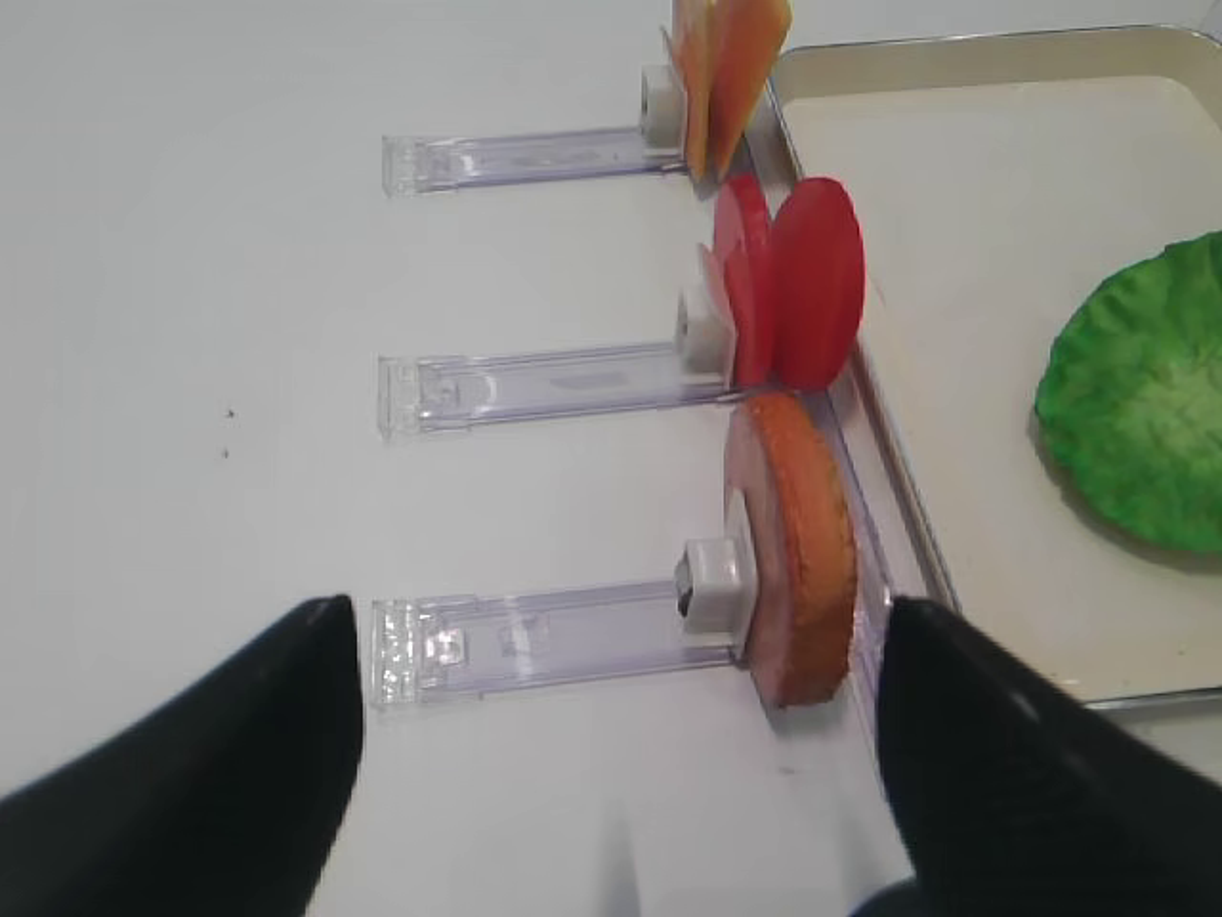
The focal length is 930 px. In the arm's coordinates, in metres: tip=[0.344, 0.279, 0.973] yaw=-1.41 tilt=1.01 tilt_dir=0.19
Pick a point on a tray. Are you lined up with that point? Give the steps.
Tray: pixel (991, 249)
Where the gripper would land if lowered vertically: (641, 911)
Error right in the image ≈ 0.171 m
Error up in the image ≈ 0.271 m
Image right, in the arm's axes = (cos(yaw), sin(yaw)) = (cos(-1.41), sin(-1.41)) = (0.160, -0.987)
Image up, in the arm's axes = (-sin(yaw), cos(yaw)) = (0.987, 0.160)
Move = error right × image right + error up × image up = 0.171 × (0.160, -0.987) + 0.271 × (0.987, 0.160) = (0.295, -0.125) m
New position = tip + move = (0.344, 0.279) + (0.295, -0.125) = (0.639, 0.154) m
Length of the move = √(0.295² + (-0.125)²) = 0.320 m
Lined up (within 0.02 m)? 0.320 ≥ 0.02, so no
